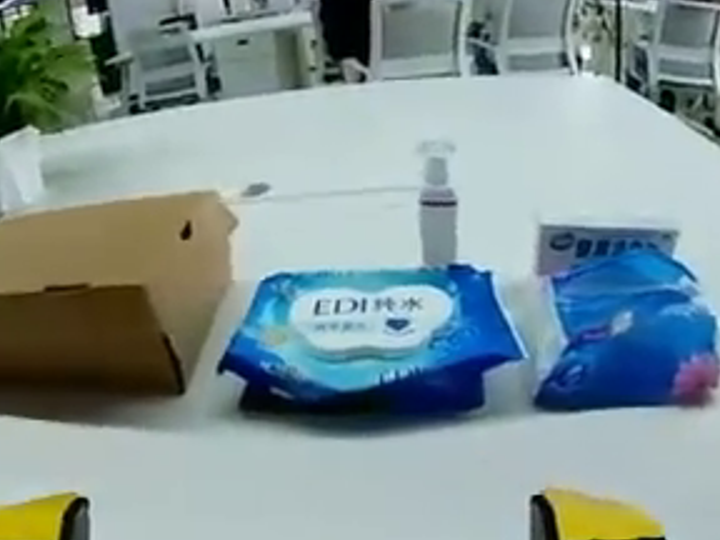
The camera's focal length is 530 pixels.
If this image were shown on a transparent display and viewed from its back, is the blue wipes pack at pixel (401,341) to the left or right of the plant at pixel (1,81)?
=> left
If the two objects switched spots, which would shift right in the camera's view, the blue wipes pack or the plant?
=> the plant
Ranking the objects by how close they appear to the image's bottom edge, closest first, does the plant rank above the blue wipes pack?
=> no
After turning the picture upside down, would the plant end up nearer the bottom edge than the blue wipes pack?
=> yes
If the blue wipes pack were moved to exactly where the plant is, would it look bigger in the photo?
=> no
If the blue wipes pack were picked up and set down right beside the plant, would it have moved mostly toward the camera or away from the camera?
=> away from the camera
